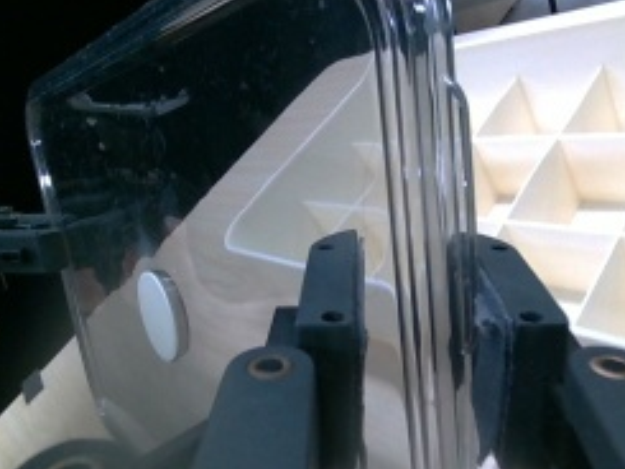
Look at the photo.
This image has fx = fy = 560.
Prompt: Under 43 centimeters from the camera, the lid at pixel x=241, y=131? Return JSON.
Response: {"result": true}

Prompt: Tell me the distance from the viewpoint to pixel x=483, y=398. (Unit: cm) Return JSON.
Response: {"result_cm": 8.2}

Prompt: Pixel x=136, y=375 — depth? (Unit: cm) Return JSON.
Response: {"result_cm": 28.4}

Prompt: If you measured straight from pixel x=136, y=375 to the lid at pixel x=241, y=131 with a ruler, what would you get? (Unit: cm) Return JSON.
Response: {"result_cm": 15.8}

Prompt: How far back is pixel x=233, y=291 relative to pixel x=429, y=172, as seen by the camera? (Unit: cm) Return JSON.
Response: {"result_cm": 12.6}

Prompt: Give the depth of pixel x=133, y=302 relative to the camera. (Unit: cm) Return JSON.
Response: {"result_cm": 27.1}

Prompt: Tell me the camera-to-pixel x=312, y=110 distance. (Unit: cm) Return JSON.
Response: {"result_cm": 15.9}

